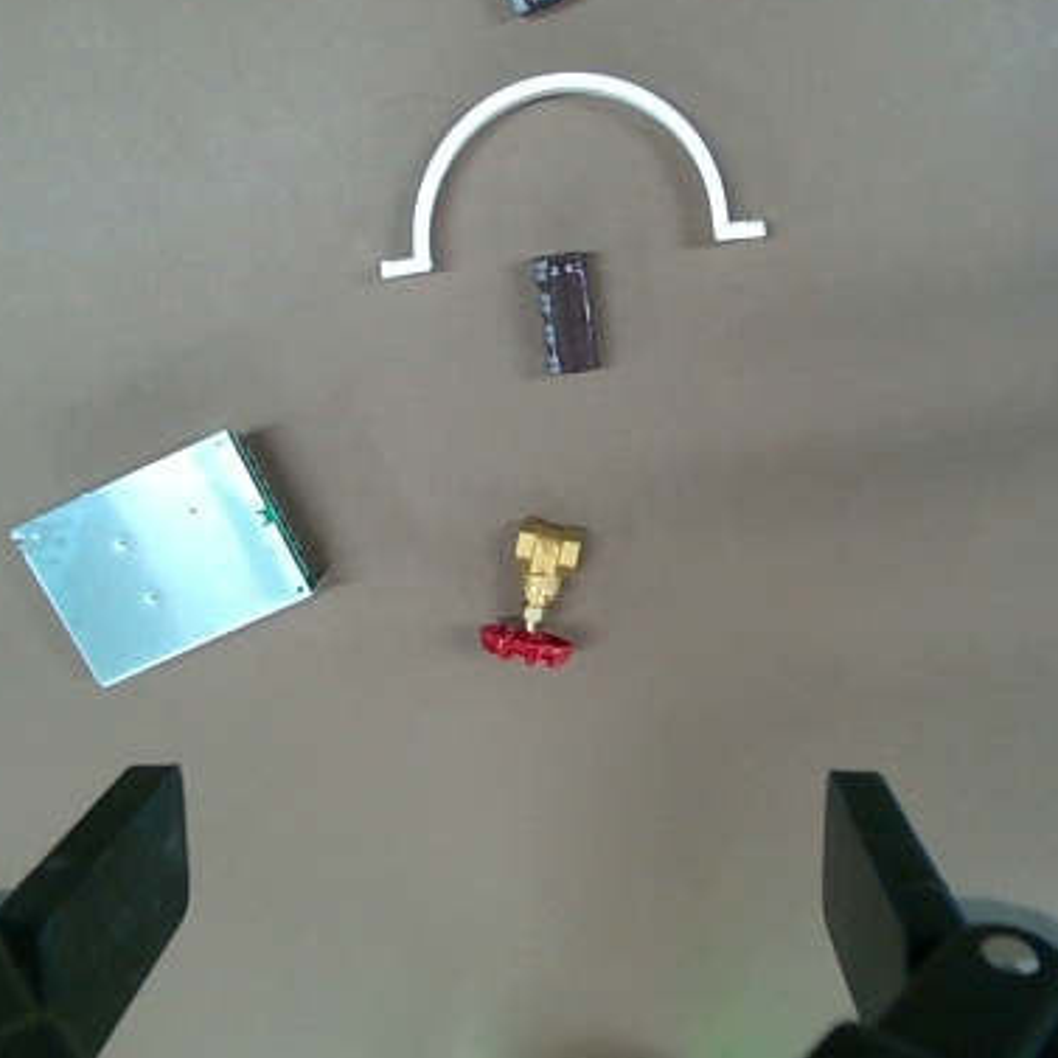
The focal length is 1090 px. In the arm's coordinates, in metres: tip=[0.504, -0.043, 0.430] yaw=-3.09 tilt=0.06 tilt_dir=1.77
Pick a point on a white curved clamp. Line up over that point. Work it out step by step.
White curved clamp: at (548, 85)
Where the gripper would land: (547, 412)
Gap right in the picture ≈ 0.005 m
Gap up in the picture ≈ 0.169 m
Picture right, in the arm's axes = (cos(yaw), sin(yaw)) = (cos(-3.09), sin(-3.09)) = (-0.999, -0.052)
Picture up, in the arm's axes = (-sin(yaw), cos(yaw)) = (0.052, -0.999)
Move = gap right × picture right + gap up × picture up = 0.005 × (-0.999, -0.052) + 0.169 × (0.052, -0.999) = (0.004, -0.169) m
New position = tip + move = (0.504, -0.043) + (0.004, -0.169) = (0.508, -0.212) m
Distance to move = √(0.004² + (-0.169)²) = 0.169 m
Lined up before moving (within 0.02 m)? 0.169 ≥ 0.02, so no
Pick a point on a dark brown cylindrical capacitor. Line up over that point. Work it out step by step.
Dark brown cylindrical capacitor: at (568, 310)
Where the gripper would land: (547, 412)
Gap right in the picture ≈ 0.013 m
Gap up in the picture ≈ 0.056 m
Picture right, in the arm's axes = (cos(yaw), sin(yaw)) = (cos(-3.09), sin(-3.09)) = (-0.999, -0.052)
Picture up, in the arm's axes = (-sin(yaw), cos(yaw)) = (0.052, -0.999)
Move = gap right × picture right + gap up × picture up = 0.013 × (-0.999, -0.052) + 0.056 × (0.052, -0.999) = (-0.010, -0.057) m
New position = tip + move = (0.504, -0.043) + (-0.010, -0.057) = (0.494, -0.100) m
Distance to move = √((-0.010)² + (-0.057)²) = 0.058 m
Lined up before moving (within 0.02 m)? 0.058 ≥ 0.02, so no
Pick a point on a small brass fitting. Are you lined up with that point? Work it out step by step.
Small brass fitting: at (548, 548)
Where the gripper would land: (547, 412)
Gap right in the picture ≈ -0.001 m
Gap up in the picture ≈ -0.072 m
Picture right, in the arm's axes = (cos(yaw), sin(yaw)) = (cos(-3.09), sin(-3.09)) = (-0.999, -0.052)
Picture up, in the arm's axes = (-sin(yaw), cos(yaw)) = (0.052, -0.999)
Move = gap right × picture right + gap up × picture up = -0.001 × (-0.999, -0.052) + (-0.072) × (0.052, -0.999) = (-0.003, 0.072) m
New position = tip + move = (0.504, -0.043) + (-0.003, 0.072) = (0.501, 0.029) m
Distance to move = √((-0.003)² + 0.072²) = 0.072 m
Lined up (within 0.02 m)? 0.072 ≥ 0.02, so no
